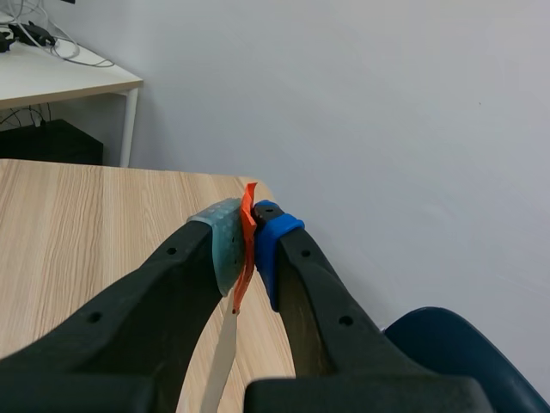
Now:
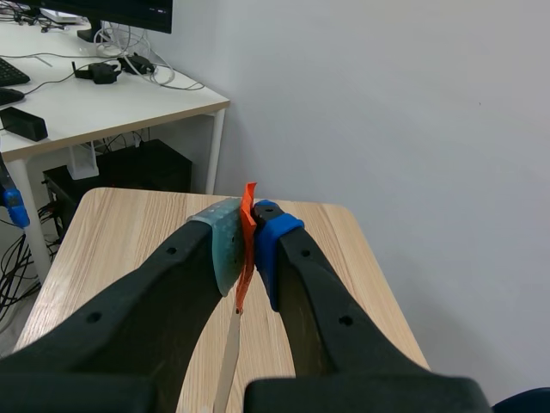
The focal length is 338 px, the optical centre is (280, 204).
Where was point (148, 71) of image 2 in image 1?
[47, 44]
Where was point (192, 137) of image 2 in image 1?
[101, 117]
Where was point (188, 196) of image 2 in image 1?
[104, 169]
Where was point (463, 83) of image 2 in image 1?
[357, 69]
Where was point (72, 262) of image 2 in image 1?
out of view
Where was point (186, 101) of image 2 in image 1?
[94, 77]
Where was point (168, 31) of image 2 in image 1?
[71, 2]
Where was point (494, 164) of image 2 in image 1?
[383, 140]
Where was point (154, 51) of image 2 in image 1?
[53, 22]
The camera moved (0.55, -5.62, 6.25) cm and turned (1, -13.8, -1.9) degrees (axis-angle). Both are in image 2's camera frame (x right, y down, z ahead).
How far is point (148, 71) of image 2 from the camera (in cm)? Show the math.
Match in image 1: (47, 44)
Lens distortion: small
Corrected for the turn = (47, 44) rotated by (-1, 13.8, 1.9) degrees = (157, 64)
Disparity in x = 157 − 148 = 9 px, too small to triangulate
Depth ≈ 120.4 cm
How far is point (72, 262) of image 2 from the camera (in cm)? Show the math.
Match in image 1: out of view, so can't triangulate
Depth ≈ 54.5 cm
